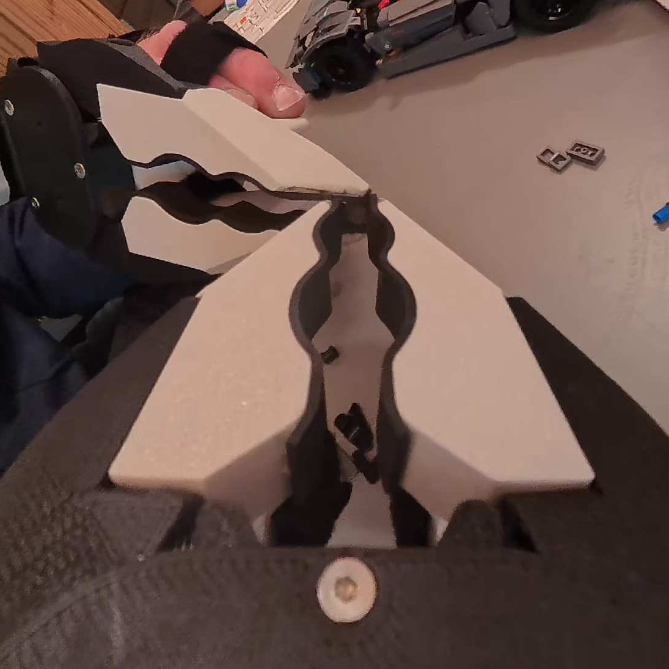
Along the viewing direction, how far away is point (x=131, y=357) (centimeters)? 8.4 cm.
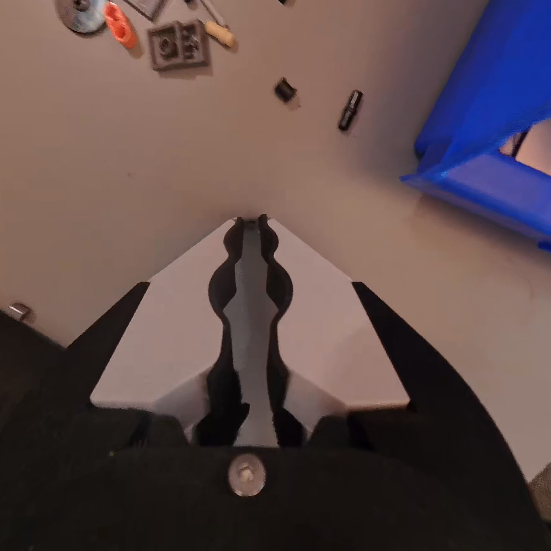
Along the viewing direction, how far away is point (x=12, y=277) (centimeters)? 16.3 cm.
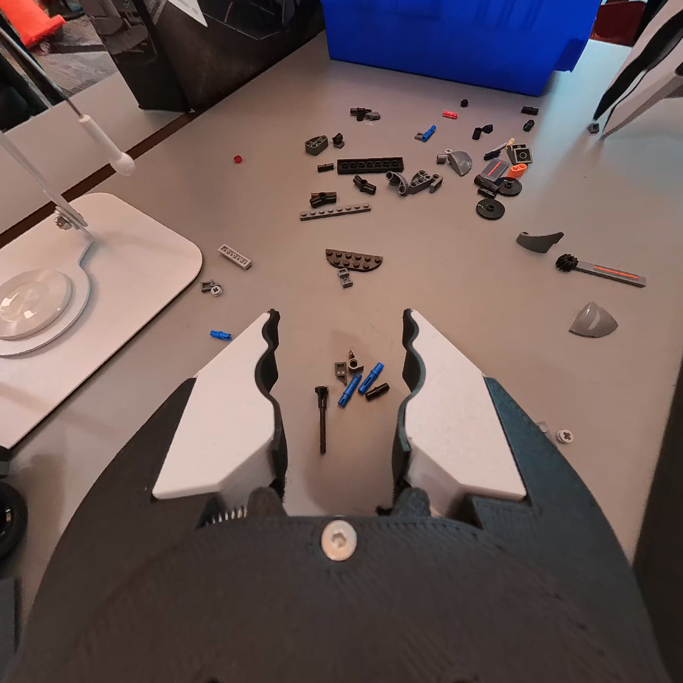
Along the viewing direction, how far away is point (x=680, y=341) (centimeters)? 19.5 cm.
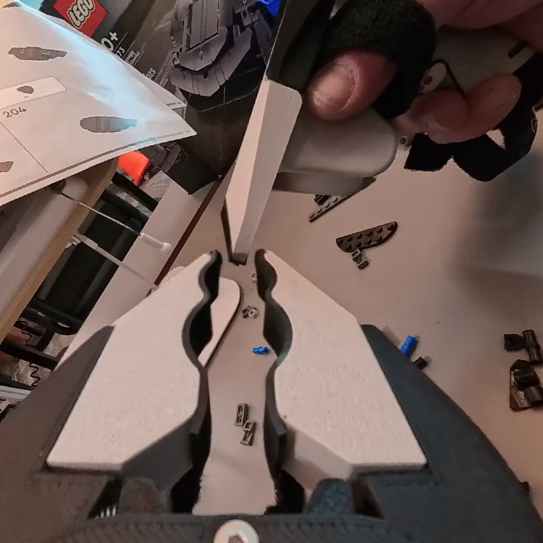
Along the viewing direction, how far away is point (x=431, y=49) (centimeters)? 13.5 cm.
